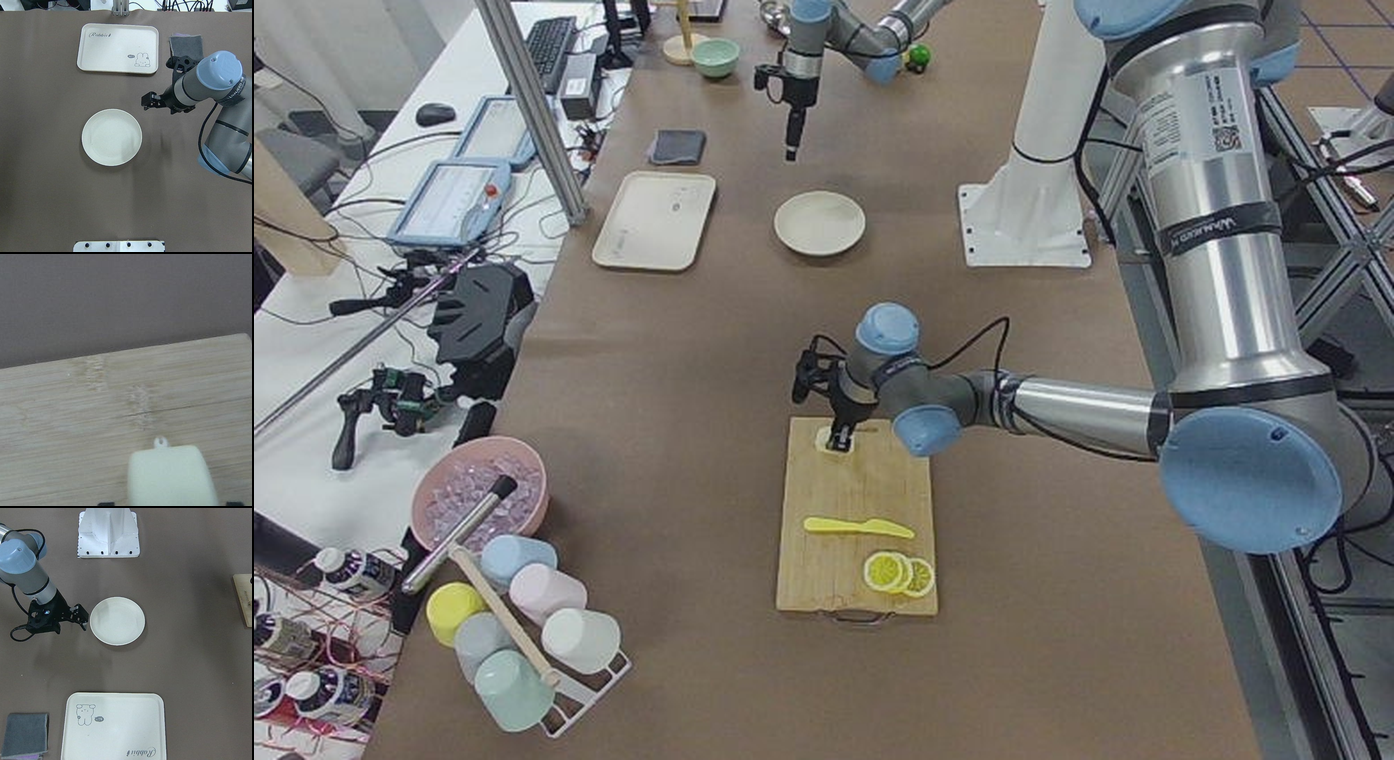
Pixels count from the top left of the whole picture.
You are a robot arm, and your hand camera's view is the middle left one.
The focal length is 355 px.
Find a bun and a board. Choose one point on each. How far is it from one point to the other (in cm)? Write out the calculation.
Bun: at (172, 476), depth ≈ 14.8 cm
Board: at (53, 411), depth ≈ 18.2 cm
Difference in the image plane ≈ 6.1 cm
Depth difference = 18.2 − 14.8 = 3.4 cm
Straight-line distance = √(difference in the image plane² + depth difference²) = √(6.1² + 3.4²) = 7.0 cm
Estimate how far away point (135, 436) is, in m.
0.179
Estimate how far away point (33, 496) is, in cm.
17.3
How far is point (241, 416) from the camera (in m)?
0.181
